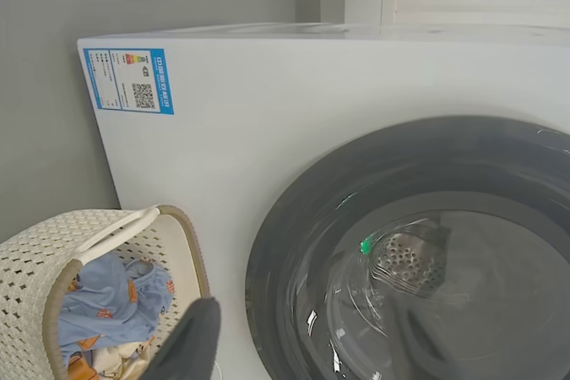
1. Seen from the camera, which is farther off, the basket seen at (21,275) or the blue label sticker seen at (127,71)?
The blue label sticker.
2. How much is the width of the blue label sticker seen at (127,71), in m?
0.07 m.
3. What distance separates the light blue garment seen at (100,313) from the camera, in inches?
17 in.
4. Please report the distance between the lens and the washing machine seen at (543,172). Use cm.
36 cm.
